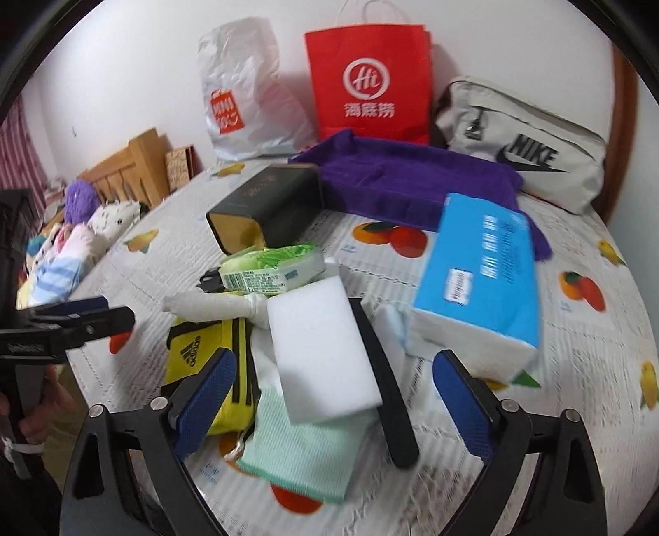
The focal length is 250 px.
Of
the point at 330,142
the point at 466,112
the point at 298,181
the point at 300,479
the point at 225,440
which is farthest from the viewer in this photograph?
the point at 330,142

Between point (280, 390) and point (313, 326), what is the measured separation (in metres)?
0.05

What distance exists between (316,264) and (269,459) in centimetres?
14.2

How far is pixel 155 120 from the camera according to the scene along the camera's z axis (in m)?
0.67

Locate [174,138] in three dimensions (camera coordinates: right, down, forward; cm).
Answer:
(-61.6, -54.3, 72.0)

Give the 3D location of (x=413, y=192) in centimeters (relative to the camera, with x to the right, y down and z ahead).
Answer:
(11.0, -12.3, 32.9)

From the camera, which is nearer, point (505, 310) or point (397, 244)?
point (505, 310)

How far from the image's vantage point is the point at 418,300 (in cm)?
14.4

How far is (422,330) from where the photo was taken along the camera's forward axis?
150mm

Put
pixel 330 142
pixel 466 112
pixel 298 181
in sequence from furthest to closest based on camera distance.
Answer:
pixel 330 142 > pixel 466 112 > pixel 298 181

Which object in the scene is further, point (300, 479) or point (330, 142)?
point (330, 142)

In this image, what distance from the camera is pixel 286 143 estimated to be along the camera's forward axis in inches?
18.25

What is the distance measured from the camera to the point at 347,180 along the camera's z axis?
0.36m

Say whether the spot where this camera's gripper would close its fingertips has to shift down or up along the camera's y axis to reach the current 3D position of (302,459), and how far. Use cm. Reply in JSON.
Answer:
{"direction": "down", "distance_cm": 6.9}

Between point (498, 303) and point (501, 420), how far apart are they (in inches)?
3.58

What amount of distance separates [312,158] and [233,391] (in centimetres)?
38.4

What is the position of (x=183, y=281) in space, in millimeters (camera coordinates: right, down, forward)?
(-174, 1, 254)

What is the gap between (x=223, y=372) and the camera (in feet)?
0.30

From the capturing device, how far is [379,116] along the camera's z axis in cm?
40.5

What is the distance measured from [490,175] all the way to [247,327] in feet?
1.35

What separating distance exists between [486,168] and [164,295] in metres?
0.50

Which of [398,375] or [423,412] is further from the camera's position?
[398,375]

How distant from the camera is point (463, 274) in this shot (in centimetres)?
14.8

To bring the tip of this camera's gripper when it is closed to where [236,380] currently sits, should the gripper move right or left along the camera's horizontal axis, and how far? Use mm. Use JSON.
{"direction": "left", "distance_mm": 62}

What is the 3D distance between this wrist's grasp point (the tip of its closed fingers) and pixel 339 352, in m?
0.003

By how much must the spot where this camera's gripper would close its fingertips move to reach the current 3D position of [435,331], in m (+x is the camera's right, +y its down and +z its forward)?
(0.060, -0.005, 0.015)

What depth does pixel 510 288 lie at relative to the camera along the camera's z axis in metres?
0.14
